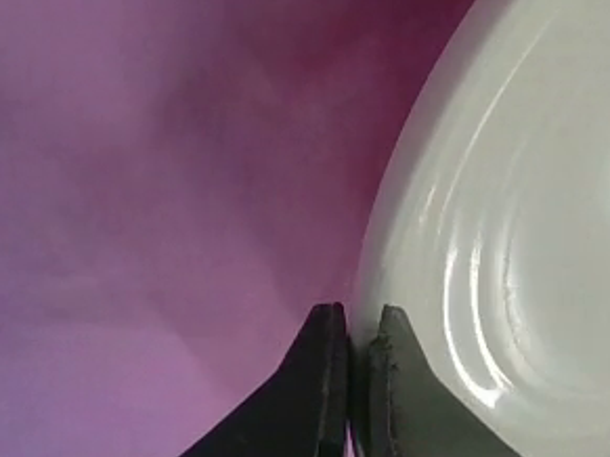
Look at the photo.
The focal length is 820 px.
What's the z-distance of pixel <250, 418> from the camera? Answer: approx. 9.4 centimeters
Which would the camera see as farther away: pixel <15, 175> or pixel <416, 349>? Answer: pixel <15, 175>
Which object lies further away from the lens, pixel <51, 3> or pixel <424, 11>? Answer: pixel <424, 11>
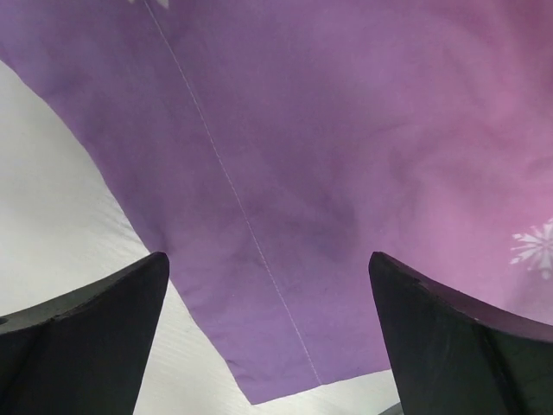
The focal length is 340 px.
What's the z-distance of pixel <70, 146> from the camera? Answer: approx. 12.8 centimeters
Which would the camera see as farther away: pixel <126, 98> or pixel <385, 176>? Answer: pixel <385, 176>
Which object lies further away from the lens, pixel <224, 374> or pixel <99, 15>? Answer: pixel <224, 374>
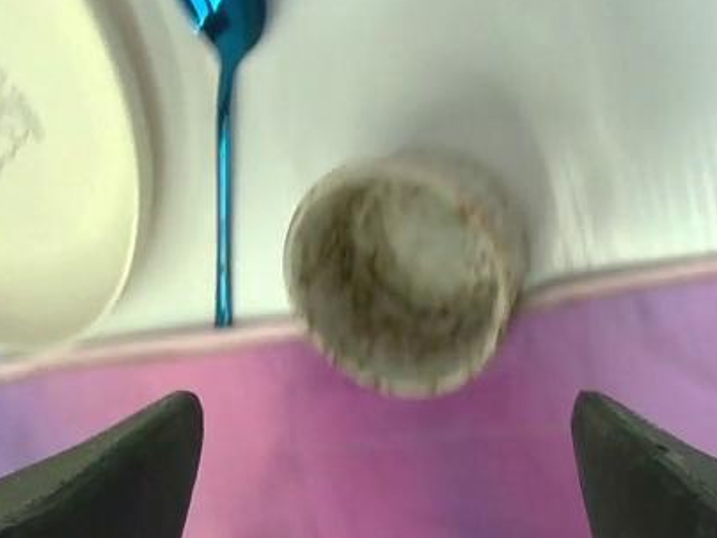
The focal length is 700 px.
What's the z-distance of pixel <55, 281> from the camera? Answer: approx. 32.4 centimeters
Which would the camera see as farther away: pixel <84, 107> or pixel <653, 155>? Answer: pixel <84, 107>
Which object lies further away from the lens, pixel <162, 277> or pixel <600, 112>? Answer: pixel <162, 277>
